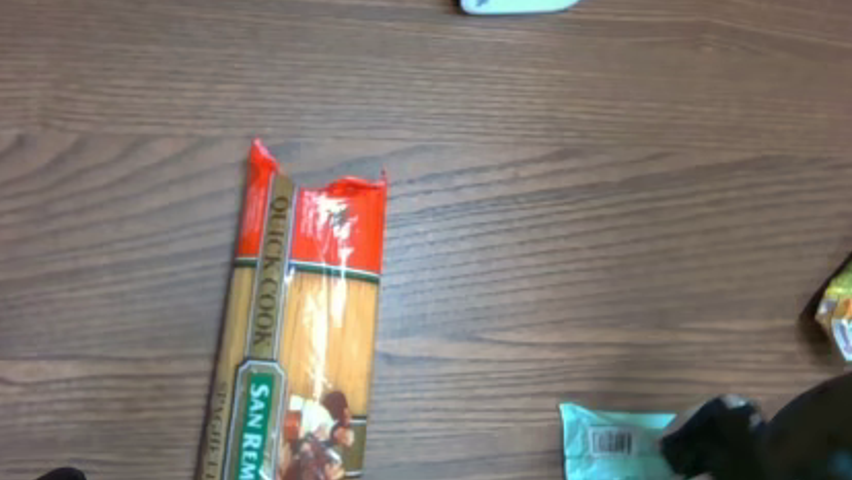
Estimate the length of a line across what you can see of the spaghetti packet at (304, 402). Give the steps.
True size ≈ 8.0 cm
Edge pixels: (212, 390), (365, 411)
Size in pixels = sqrt((365 - 212)^2 + (411 - 390)^2) = 154 px
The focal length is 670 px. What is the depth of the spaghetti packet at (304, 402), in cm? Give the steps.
Depth = focal length * true size / size in pixels = 670 * 8.0 / 154 = 34.8 cm
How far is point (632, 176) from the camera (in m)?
0.46
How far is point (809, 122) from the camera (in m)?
0.50
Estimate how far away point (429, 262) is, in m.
0.41
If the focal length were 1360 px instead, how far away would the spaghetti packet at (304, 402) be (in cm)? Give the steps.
Depth = focal length * true size / size in pixels = 1360 * 8.0 / 154 = 70.6 cm
